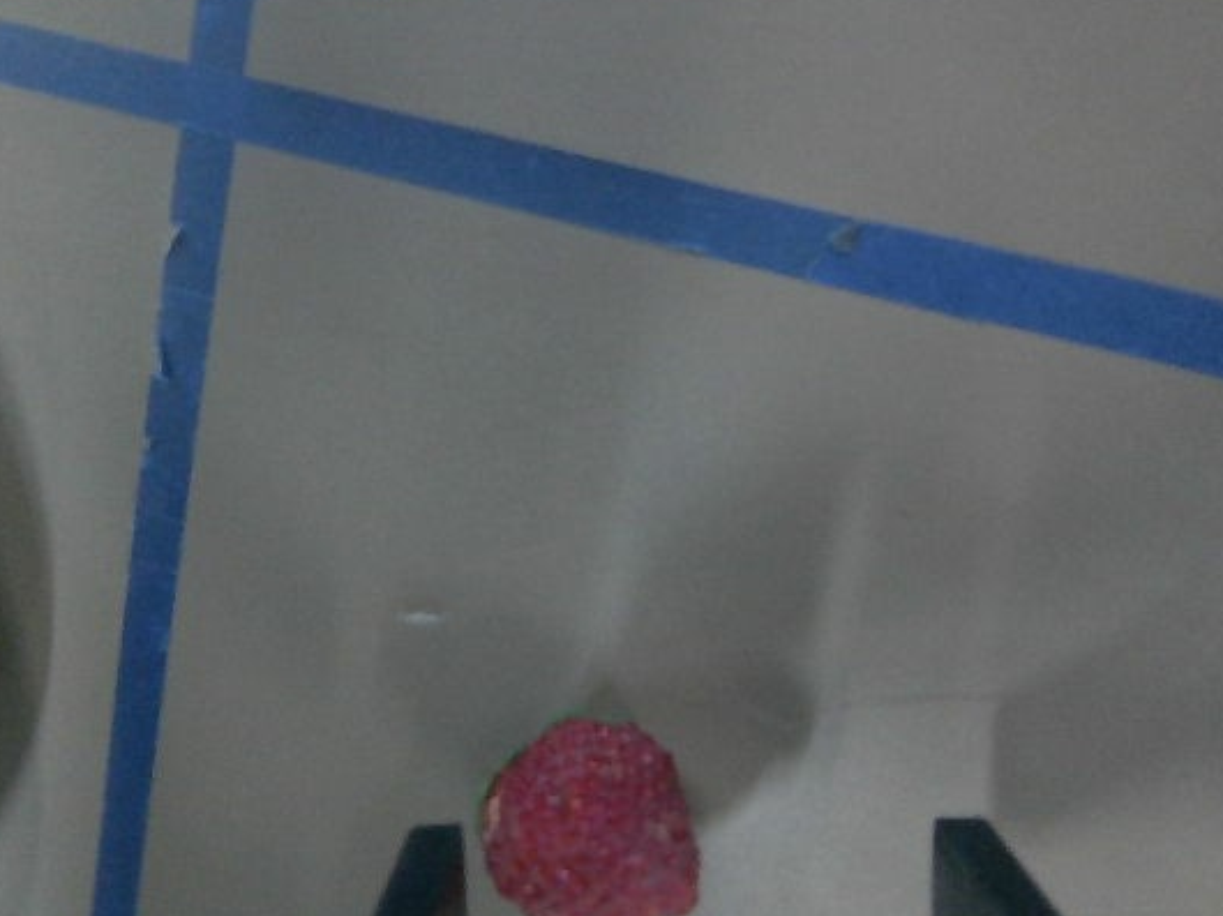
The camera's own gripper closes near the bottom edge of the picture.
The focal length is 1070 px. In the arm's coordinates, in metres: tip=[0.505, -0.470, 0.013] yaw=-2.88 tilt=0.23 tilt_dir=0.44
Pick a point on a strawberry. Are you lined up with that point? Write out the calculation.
Strawberry: at (589, 834)
Where the gripper would land: (696, 871)
Error right in the image ≈ -0.014 m
Error up in the image ≈ 0.009 m
Image right, in the arm's axes = (cos(yaw), sin(yaw)) = (cos(-2.88), sin(-2.88)) = (-0.966, -0.259)
Image up, in the arm's axes = (-sin(yaw), cos(yaw)) = (0.259, -0.966)
Move = error right × image right + error up × image up = -0.014 × (-0.966, -0.259) + 0.009 × (0.259, -0.966) = (0.016, -0.005) m
New position = tip + move = (0.505, -0.470) + (0.016, -0.005) = (0.521, -0.475) m
Length of the move = √(0.016² + (-0.005)²) = 0.017 m
Lined up (within 0.02 m)? 0.017 < 0.02, so yes
